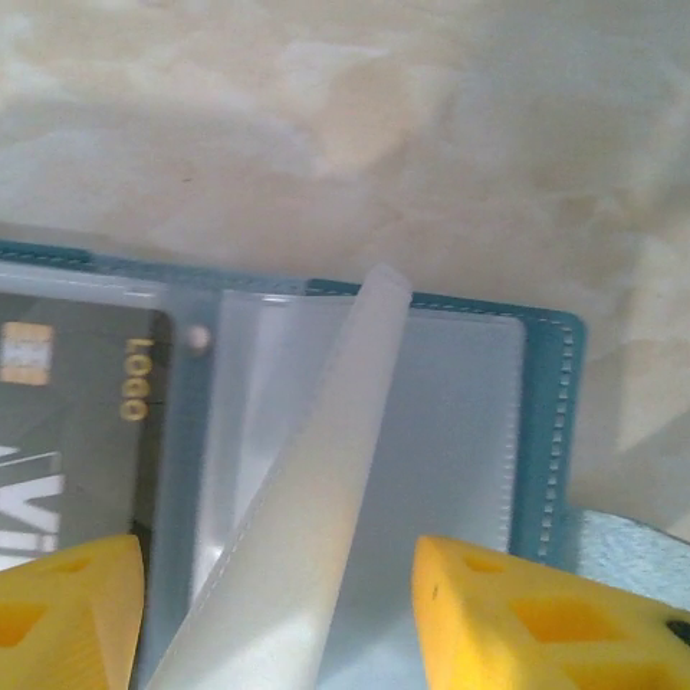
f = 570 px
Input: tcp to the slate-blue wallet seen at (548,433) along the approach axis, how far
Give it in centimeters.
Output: 2.8 cm or so.
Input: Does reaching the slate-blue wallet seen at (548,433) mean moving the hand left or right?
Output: That's right.
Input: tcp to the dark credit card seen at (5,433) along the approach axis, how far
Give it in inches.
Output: Still 0.7 in.
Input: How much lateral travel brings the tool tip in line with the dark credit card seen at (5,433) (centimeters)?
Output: Approximately 5.1 cm to the left.
